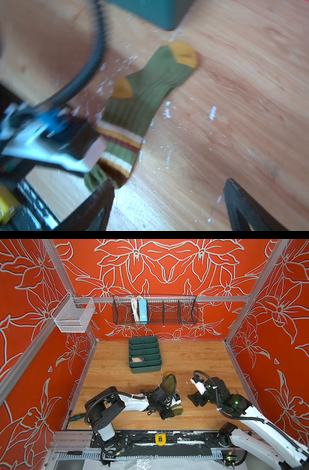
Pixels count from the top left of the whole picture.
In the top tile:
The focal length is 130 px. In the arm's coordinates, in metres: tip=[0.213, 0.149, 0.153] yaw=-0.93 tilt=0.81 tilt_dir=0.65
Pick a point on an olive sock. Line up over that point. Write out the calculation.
Olive sock: at (148, 85)
Where the gripper would land: (168, 171)
Error right in the image ≈ -0.040 m
Error up in the image ≈ 0.151 m
Image right, in the arm's axes = (cos(yaw), sin(yaw)) = (cos(-0.93), sin(-0.93)) = (0.598, -0.802)
Image up, in the arm's axes = (-sin(yaw), cos(yaw)) = (0.802, 0.598)
Move = error right × image right + error up × image up = -0.040 × (0.598, -0.802) + 0.151 × (0.802, 0.598) = (0.097, 0.122) m
New position = tip + move = (0.213, 0.149) + (0.097, 0.122) = (0.310, 0.271) m
Length of the move = √(0.097² + 0.122²) = 0.156 m
Lined up before the move (within 0.02 m)? 0.156 ≥ 0.02, so no
